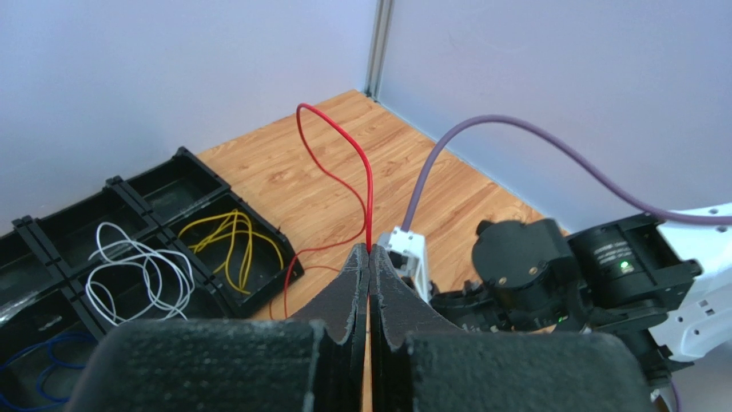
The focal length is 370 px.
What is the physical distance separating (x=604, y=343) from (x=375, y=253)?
0.342 ft

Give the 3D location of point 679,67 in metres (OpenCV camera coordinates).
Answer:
(0.472, -0.217, 0.562)

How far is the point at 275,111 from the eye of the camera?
838mm

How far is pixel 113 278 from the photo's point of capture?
0.504 m

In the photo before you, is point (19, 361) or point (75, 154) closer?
point (19, 361)

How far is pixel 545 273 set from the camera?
25.9 cm

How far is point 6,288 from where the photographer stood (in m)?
0.517

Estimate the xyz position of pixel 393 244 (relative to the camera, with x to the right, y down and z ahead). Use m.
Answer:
(0.019, 0.031, 0.330)

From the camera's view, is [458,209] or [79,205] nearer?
[79,205]

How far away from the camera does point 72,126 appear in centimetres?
55.2

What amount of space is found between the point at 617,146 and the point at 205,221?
2.398 ft

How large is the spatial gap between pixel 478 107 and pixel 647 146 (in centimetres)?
33.1

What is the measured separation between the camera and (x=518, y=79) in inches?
29.21

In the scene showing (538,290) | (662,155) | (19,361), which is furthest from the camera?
(662,155)

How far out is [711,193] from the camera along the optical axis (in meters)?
0.607

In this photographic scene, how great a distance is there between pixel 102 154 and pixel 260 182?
260mm

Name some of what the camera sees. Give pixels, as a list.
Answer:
- red cable (354, 154)

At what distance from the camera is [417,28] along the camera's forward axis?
84.9cm
